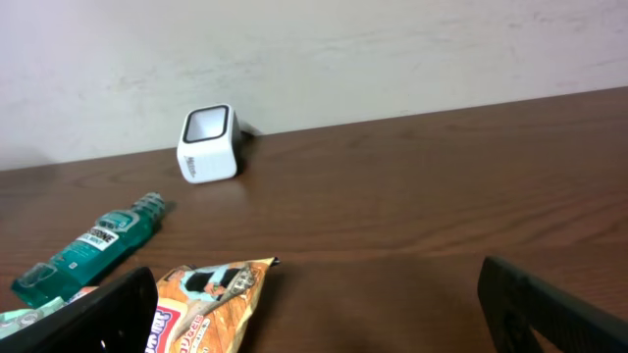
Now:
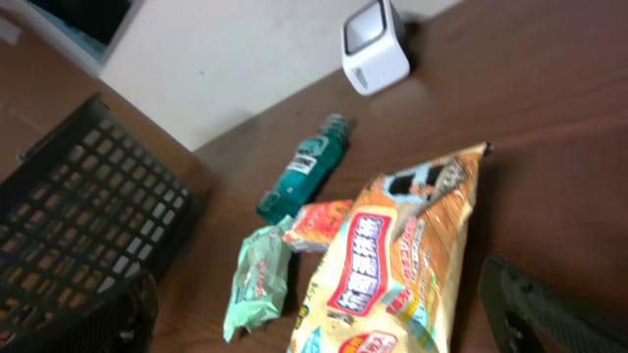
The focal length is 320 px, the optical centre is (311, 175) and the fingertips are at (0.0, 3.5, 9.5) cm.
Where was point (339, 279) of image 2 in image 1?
out of view
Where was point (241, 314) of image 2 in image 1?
out of view
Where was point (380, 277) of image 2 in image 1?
out of view
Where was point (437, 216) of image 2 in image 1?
[222, 316]
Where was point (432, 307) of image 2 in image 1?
out of view
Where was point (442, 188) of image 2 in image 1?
[232, 291]
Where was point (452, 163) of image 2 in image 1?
[246, 269]
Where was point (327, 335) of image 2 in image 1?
out of view
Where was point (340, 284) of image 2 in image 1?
out of view
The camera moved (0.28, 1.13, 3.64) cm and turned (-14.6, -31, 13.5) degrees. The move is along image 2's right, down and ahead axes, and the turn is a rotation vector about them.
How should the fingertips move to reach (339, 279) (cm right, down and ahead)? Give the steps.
In image 1: out of view, so can't triangulate
Depth by eye ~ 25.9 cm
Right of the camera = (x - centre x) * depth / focal length = (339 - 311) * 25.9 / 320 = 2.3 cm
Down from the camera = (y - centre y) * depth / focal length = (279 - 175) * 25.9 / 320 = 8.4 cm
Offset = (right, down, depth) - fingertips = (2.3, 8.4, 25.9) - (0.0, 3.5, 9.5) = (2.3, 4.9, 16.4) cm
Is that point where the fingertips would close? no
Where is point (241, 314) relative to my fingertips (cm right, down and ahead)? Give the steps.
In image 1: out of view, so can't triangulate
Depth by eye ~ 31.2 cm
Right of the camera = (x - centre x) * depth / focal length = (241 - 311) * 31.2 / 320 = -6.8 cm
Down from the camera = (y - centre y) * depth / focal length = (314 - 175) * 31.2 / 320 = 13.6 cm
Offset = (right, down, depth) - fingertips = (-6.8, 13.6, 31.2) - (0.0, 3.5, 9.5) = (-6.8, 10.1, 21.7) cm
Is that point where the fingertips would close? no
